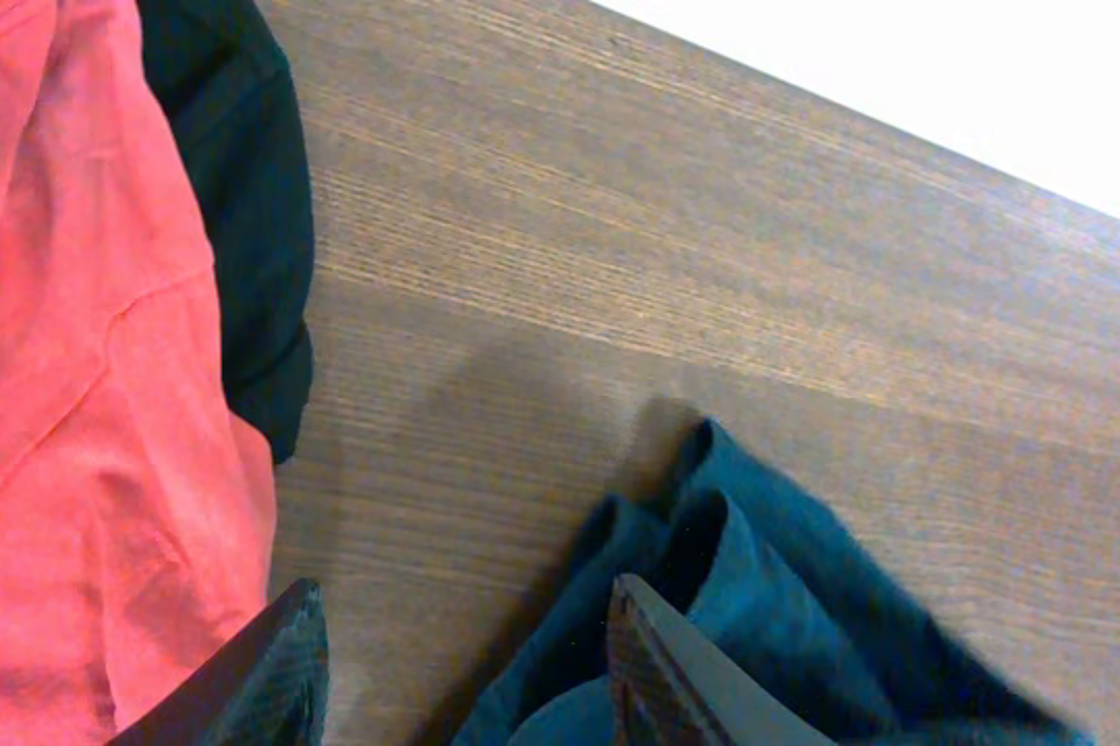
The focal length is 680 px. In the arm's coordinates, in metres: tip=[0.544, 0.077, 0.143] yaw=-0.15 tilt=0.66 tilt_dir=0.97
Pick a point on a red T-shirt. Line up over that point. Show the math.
Red T-shirt: pixel (40, 473)
Where the gripper would land: (331, 519)
Offset right in the image: about -0.084 m
Offset up in the image: about 0.016 m
Image right, in the arm's axes = (cos(yaw), sin(yaw)) = (cos(-0.15), sin(-0.15)) = (0.989, -0.149)
Image up, in the arm's axes = (-sin(yaw), cos(yaw)) = (0.149, 0.989)
Move = offset right * image right + offset up * image up = -0.084 * (0.989, -0.149) + 0.016 * (0.149, 0.989) = (-0.081, 0.028) m
New position = tip + move = (0.544, 0.077) + (-0.081, 0.028) = (0.463, 0.105) m
Length of the move = sqrt((-0.081)^2 + 0.028^2) = 0.086 m
Lined up already (within 0.02 m)? 0.086 >= 0.02, so no
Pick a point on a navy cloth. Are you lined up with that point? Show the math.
Navy cloth: pixel (741, 548)
Where the gripper would land: (331, 519)
Offset right in the image: about 0.163 m
Offset up in the image: about -0.013 m
Image right, in the arm's axes = (cos(yaw), sin(yaw)) = (cos(-0.15), sin(-0.15)) = (0.989, -0.149)
Image up, in the arm's axes = (-sin(yaw), cos(yaw)) = (0.149, 0.989)
Move = offset right * image right + offset up * image up = 0.163 * (0.989, -0.149) + (-0.013) * (0.149, 0.989) = (0.159, -0.037) m
New position = tip + move = (0.544, 0.077) + (0.159, -0.037) = (0.703, 0.040) m
Length of the move = sqrt(0.159^2 + (-0.037)^2) = 0.163 m
Lined up (within 0.02 m)? 0.163 >= 0.02, so no
